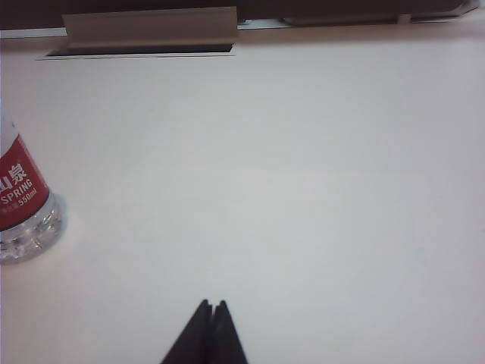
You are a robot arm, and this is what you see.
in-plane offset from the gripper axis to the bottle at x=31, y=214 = 0.15 m to the left and 0.07 m down
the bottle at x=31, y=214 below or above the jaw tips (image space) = above
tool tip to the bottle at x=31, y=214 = 0.22 m
